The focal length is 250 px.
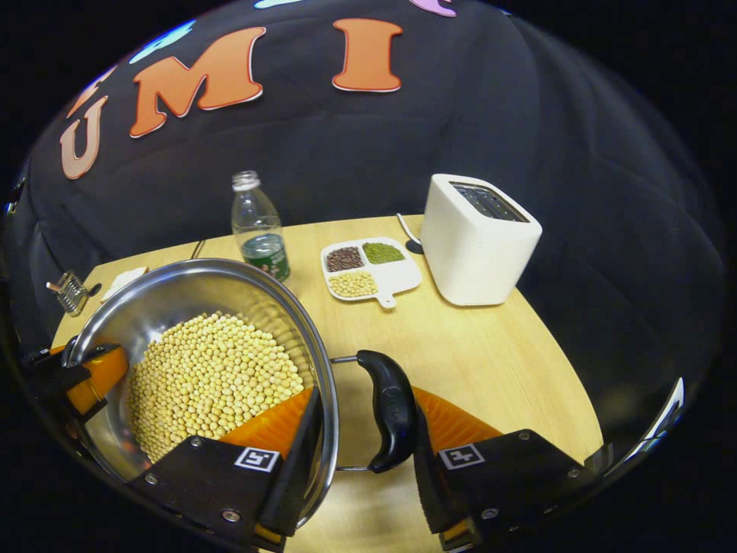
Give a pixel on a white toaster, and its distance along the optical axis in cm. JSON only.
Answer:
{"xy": [480, 239], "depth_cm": 27.9}

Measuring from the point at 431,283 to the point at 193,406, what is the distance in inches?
14.61

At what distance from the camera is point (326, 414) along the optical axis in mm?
101

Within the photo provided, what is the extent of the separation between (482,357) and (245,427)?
28.4 cm

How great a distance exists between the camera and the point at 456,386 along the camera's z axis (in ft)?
0.81

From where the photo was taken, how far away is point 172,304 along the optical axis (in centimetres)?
19.2

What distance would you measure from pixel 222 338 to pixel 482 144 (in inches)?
30.13

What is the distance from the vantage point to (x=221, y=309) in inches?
8.17

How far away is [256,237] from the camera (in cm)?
26.0

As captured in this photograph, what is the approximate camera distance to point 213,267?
0.18 metres

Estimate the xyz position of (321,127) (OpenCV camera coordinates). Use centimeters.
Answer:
(-9.7, -39.1, 48.2)

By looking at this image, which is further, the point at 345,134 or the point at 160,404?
the point at 345,134

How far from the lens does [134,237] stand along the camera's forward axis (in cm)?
44.2

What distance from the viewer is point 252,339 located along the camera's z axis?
0.642 ft

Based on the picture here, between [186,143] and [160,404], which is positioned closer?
[160,404]

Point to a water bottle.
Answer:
(258,226)

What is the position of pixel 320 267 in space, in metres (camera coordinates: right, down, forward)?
(-0.082, -0.019, 0.432)

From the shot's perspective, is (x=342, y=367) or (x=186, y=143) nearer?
(x=342, y=367)

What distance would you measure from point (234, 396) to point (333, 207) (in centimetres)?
54.9
